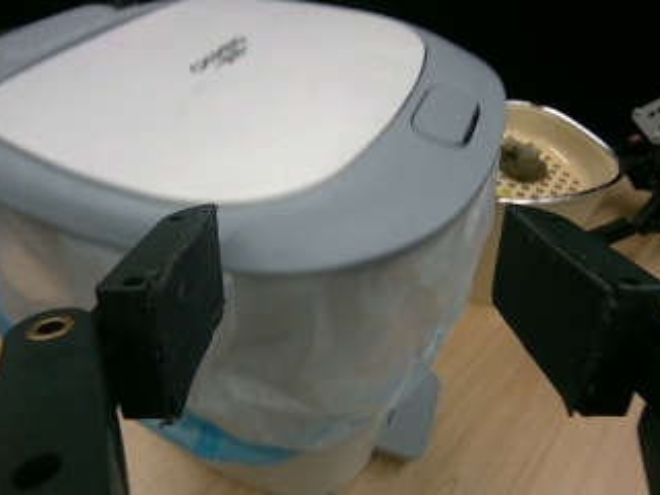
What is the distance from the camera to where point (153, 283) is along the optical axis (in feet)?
0.237

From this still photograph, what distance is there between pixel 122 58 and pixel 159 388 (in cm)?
17.2

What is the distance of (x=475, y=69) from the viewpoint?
19.9cm

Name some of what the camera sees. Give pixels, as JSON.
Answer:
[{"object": "clear bag liner", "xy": [326, 351]}]

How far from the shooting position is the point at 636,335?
0.073 meters

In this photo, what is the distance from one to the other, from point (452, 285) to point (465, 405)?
0.734 feet

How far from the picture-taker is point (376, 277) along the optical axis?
0.425 feet

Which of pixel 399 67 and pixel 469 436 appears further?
pixel 469 436

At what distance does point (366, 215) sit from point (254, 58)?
11.4 cm

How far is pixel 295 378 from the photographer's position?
0.490 feet

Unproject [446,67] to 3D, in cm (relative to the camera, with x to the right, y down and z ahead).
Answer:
(5.1, -7.9, 19.6)

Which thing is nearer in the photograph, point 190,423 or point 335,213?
point 335,213

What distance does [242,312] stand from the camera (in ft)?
0.434

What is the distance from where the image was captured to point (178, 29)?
0.220 m

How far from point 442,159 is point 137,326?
0.111 metres

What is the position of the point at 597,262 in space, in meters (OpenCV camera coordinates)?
(0.047, 0.003, 0.079)

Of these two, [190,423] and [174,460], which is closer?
[190,423]

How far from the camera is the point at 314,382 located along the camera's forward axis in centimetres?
15.1
